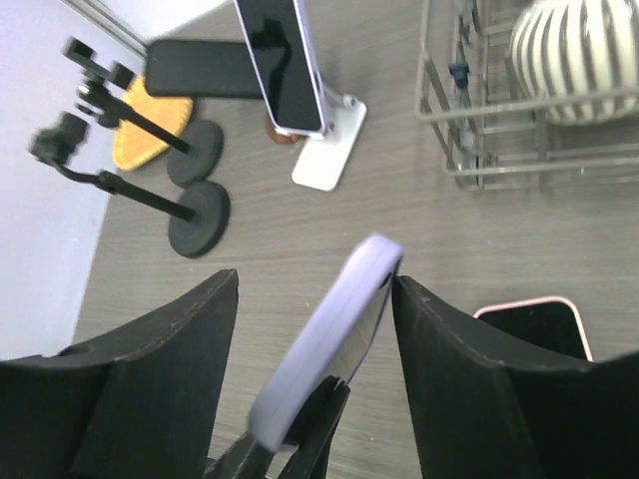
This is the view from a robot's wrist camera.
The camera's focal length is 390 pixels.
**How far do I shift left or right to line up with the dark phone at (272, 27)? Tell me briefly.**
Roughly 4.2 centimetres left for the dark phone at (272, 27).

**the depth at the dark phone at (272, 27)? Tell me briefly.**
It's roughly 34.7 centimetres from the lens.

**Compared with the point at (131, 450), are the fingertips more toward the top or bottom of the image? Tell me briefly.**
The fingertips are nearer the top of the image than the point at (131, 450).

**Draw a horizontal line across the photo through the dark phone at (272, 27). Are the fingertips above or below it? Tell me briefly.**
The fingertips appear below the dark phone at (272, 27) in the photo.

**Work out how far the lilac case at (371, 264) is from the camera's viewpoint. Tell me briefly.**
Somewhere near 12.0 centimetres.

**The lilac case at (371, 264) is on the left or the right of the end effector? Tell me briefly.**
Right, that's it.

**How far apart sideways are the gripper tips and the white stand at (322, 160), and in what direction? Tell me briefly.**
Roughly 0.4 centimetres right.

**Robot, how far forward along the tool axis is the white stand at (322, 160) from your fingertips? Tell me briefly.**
The white stand at (322, 160) is 27.7 centimetres ahead.

